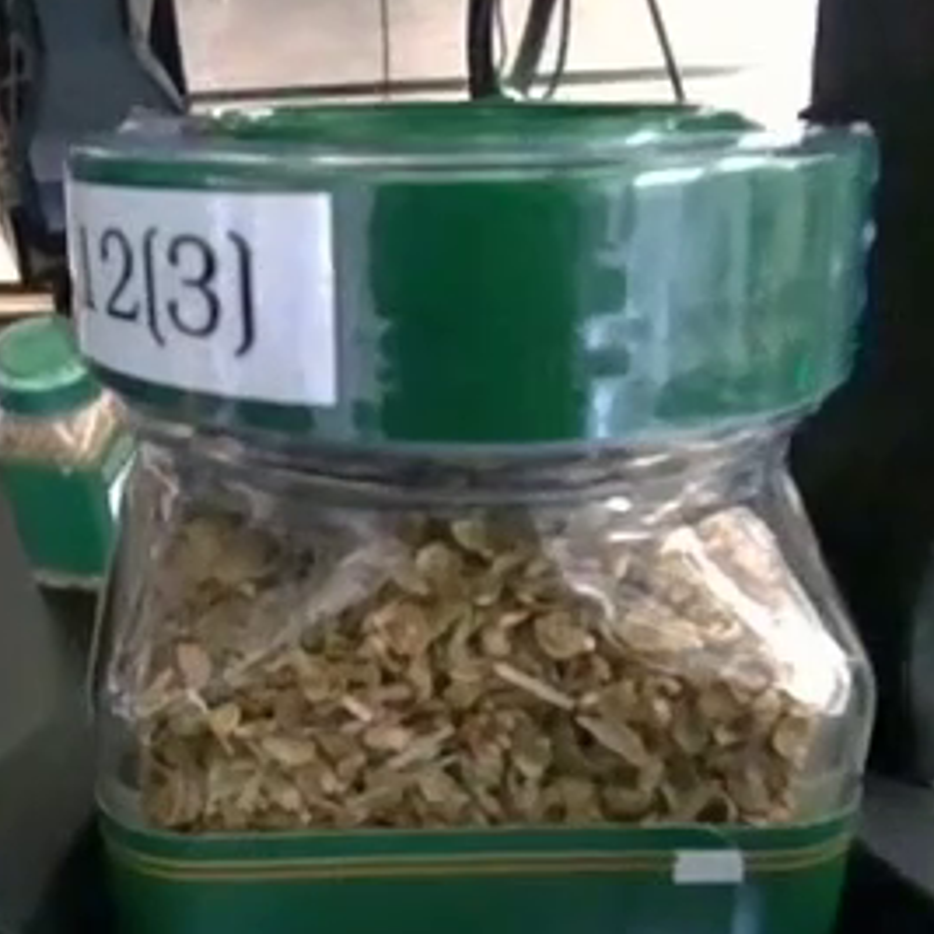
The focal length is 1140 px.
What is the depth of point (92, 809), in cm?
7.7
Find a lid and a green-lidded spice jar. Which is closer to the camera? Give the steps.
Lid: pixel (36, 379), depth ≈ 40.1 cm
Green-lidded spice jar: pixel (473, 320), depth ≈ 5.8 cm
Comparison: 5.8 < 40.1
Closer to the camera: green-lidded spice jar
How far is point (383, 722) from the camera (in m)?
0.067
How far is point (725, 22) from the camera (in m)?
2.355
